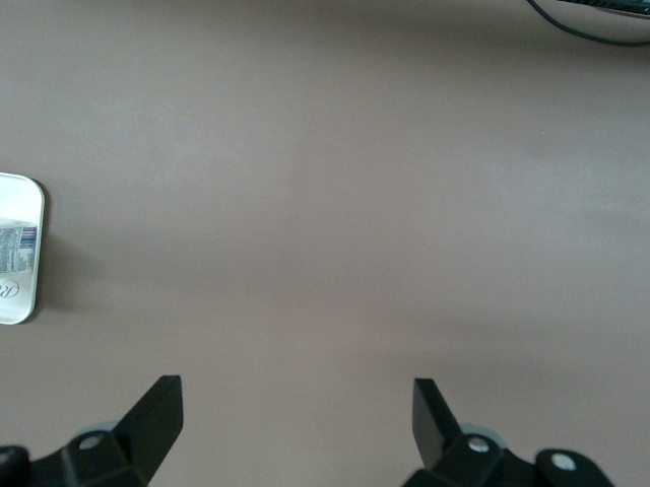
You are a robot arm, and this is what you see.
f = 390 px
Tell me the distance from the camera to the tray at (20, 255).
about 55.4 centimeters
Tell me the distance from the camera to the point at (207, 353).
about 59.9 centimeters
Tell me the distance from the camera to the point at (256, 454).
about 61.5 centimeters
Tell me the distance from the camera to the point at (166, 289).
about 59.0 centimeters
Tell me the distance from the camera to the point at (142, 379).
about 60.2 centimeters
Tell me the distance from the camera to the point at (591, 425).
about 61.6 centimeters
